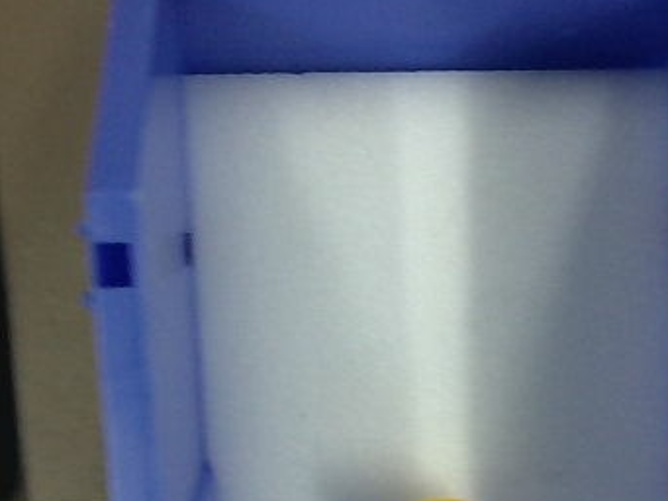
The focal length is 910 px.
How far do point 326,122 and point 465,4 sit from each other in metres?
0.06

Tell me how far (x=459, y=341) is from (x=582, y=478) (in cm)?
6.9

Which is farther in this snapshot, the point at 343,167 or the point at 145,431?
the point at 343,167

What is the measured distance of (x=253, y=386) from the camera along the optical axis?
1.047 feet

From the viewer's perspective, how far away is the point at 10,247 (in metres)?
0.34

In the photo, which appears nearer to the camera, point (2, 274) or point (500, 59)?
point (500, 59)

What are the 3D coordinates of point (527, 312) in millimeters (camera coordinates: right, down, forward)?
(70, 22, 325)

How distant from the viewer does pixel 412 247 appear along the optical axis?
32.2 cm

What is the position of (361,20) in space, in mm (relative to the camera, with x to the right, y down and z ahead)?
(9, -73, 295)

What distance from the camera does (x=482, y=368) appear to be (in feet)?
1.06

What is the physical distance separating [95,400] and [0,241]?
69 mm

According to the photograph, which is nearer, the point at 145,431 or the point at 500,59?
the point at 145,431

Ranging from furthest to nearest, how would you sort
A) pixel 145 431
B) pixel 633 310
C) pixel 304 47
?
pixel 633 310 → pixel 304 47 → pixel 145 431

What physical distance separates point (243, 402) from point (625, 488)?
0.14 metres

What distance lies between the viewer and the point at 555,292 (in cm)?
32.6

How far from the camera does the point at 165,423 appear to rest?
229 millimetres

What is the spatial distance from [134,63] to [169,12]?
0.144ft

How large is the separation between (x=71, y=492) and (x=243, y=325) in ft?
0.33

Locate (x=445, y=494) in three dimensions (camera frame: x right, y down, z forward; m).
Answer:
(0.040, 0.088, 0.325)

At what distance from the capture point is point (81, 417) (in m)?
0.35

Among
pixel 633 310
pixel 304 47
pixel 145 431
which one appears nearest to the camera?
pixel 145 431

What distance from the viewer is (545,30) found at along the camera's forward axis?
12.01 inches

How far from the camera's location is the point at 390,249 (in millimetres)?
322
